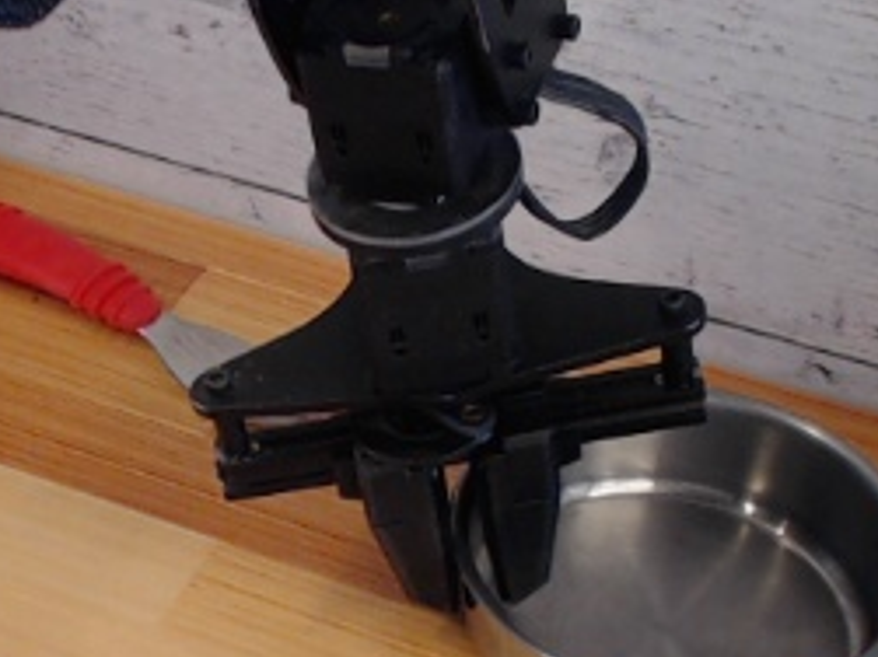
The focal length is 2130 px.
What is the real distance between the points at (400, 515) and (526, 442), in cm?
3.1
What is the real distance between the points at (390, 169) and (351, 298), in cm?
6.3
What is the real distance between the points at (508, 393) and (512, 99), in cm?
7.7
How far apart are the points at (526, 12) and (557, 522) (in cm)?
11.8
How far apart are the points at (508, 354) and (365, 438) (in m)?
0.037
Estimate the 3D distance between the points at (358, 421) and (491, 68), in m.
0.093
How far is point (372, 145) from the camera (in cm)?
37.7
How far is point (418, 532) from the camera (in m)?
0.445
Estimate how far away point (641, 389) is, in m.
0.434
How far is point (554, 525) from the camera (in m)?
0.446
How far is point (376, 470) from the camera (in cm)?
43.0
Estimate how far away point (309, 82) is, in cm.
37.1
